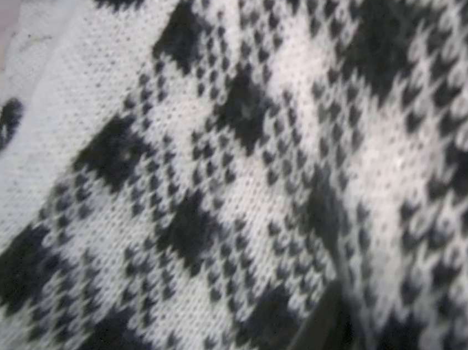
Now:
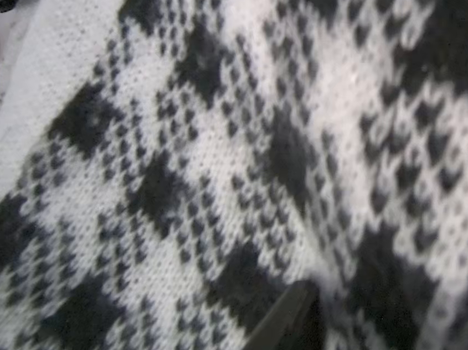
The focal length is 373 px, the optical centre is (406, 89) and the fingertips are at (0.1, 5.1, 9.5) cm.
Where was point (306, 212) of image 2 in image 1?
[345, 267]
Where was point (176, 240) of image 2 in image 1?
[207, 279]
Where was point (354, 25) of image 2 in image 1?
[407, 111]
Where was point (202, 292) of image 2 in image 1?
[231, 331]
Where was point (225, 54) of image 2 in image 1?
[270, 106]
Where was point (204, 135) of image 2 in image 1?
[241, 179]
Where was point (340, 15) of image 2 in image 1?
[393, 96]
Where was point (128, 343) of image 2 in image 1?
out of view
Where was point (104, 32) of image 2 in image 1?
[136, 65]
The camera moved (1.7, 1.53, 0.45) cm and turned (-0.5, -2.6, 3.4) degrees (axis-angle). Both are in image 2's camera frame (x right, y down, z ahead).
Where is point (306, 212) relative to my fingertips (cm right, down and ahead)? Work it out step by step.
Match in image 1: (345, 267)
Lens distortion: small
Corrected for the turn = (345, 267) rotated by (0.5, 2.6, -3.4) degrees = (373, 265)
Parallax in x = 373 - 306 = 67 px
Pixels from centre = 373 - 406 = -33 px
Depth = (focal length * move right - pixels from centre * move ahead) / parallax = (373 * 1.7 - (-33) * 0.45) / 67 = (634.1 - (-14.85)) / 67 = 648.95 / 67 = 9.7 cm
Right of the camera: about -2.6 cm
Down from the camera: about 3.0 cm
Offset = (right, down, depth) - fingertips = (-2.6, 3.0, 9.7) - (0.1, 5.1, 9.5) = (-2.7, -2.1, 0.2) cm
Between the fingers? maybe
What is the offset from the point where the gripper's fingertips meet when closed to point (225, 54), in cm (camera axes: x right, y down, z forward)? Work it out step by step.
Match in image 1: (270, 106)
Lens distortion: small
Corrected for the turn = (270, 106) rotated by (0.5, 2.6, -3.4) degrees = (290, 110)
Parallax in x = 290 - 225 = 65 px
Pixels from centre = 290 - 406 = -116 px
Depth = (focal length * move right - pixels from centre * move ahead) / parallax = (373 * 1.7 - (-116) * 0.45) / 65 = (634.1 - (-52.2)) / 65 = 686.3 / 65 = 10.6 cm
Right of the camera = (x - centre x) * depth / focal length = (225 - 406) * 10.6 / 373 = -5.1 cm
Down from the camera = (y - centre y) * depth / focal length = (54 - 89) * 10.6 / 373 = -1.0 cm
Offset = (right, down, depth) - fingertips = (-5.1, -1.0, 10.6) - (0.1, 5.1, 9.5) = (-5.2, -6.1, 1.1) cm
Between the fingers? no
